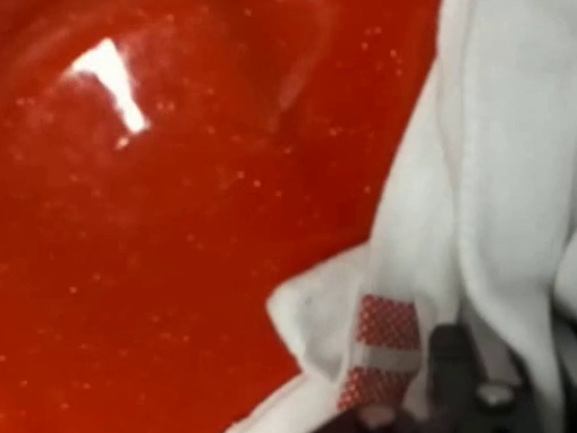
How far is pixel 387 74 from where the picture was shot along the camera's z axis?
6.61 inches

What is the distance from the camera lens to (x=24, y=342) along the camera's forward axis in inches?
7.65

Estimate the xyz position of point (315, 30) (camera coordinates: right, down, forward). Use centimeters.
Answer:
(0.6, -3.7, 16.7)

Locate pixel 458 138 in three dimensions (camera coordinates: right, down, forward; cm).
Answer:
(2.9, -1.3, 14.2)

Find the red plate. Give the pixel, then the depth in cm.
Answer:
(82, 278), 18.8 cm

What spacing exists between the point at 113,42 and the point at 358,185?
5.7cm

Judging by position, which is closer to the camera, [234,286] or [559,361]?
[559,361]

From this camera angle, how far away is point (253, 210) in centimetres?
18.0

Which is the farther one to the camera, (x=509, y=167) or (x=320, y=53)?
(x=320, y=53)

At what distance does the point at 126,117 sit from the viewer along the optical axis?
0.175 meters

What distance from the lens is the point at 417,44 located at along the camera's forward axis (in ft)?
0.544

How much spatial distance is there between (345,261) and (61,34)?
73mm

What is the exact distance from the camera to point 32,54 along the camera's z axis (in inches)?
6.80

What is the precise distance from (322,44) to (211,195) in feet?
0.129

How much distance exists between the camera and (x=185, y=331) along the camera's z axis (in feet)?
0.624

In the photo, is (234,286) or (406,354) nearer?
(406,354)

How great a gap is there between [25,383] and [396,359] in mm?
92

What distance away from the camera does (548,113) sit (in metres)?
0.142
